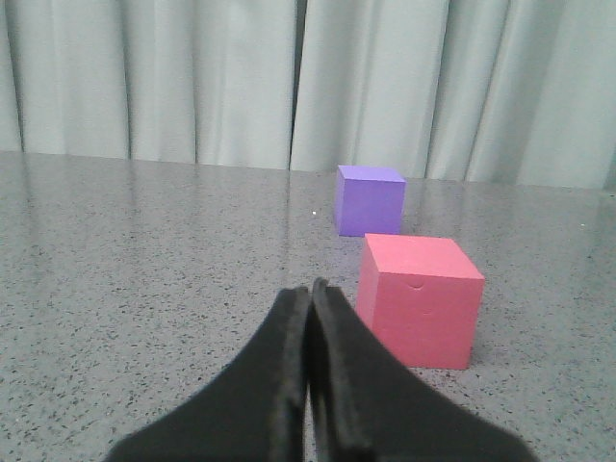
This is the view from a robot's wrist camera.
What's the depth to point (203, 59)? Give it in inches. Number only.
26.7
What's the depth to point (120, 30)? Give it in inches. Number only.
26.1
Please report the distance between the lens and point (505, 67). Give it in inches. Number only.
27.1
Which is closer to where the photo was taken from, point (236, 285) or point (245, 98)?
point (236, 285)
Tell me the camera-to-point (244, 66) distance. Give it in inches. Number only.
26.8
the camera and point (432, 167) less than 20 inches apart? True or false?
false
